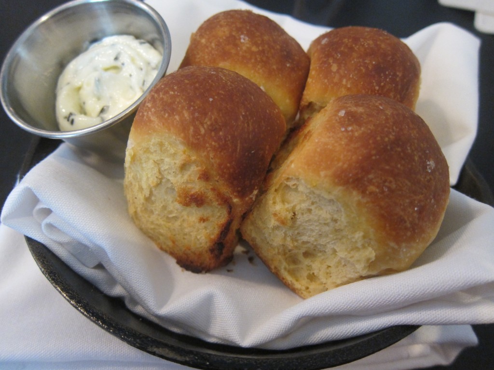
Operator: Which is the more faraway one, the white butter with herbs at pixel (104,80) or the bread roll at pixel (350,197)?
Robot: white butter with herbs
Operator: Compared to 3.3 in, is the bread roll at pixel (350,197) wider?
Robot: nope
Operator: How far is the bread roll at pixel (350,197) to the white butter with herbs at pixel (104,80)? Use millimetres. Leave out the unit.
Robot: 110
